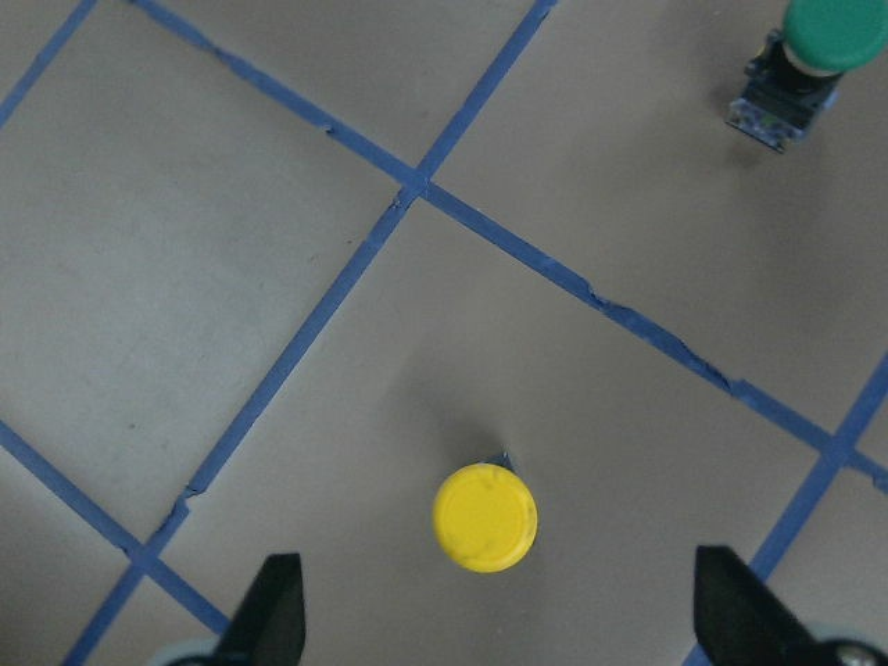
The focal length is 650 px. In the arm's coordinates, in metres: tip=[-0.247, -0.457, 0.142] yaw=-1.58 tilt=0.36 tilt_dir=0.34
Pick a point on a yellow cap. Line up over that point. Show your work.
Yellow cap: pixel (486, 507)
Going straight down, the gripper lands at: (508, 538)
Gap right in the picture ≈ -0.007 m
Gap up in the picture ≈ 0.012 m
Picture right, in the arm's axes = (cos(yaw), sin(yaw)) = (cos(-1.58), sin(-1.58)) = (-0.009, -1.000)
Picture up, in the arm's axes = (-sin(yaw), cos(yaw)) = (1.000, -0.009)
Move = gap right · picture right + gap up · picture up = -0.007 · (-0.009, -1.000) + 0.012 · (1.000, -0.009) = (0.012, 0.007) m
Target = tip + move = (-0.247, -0.457) + (0.012, 0.007) = (-0.235, -0.450) m
Distance to move = √(0.012² + 0.007²) = 0.014 m
Lined up before the move (within 0.02 m)? 0.014 < 0.02, so yes
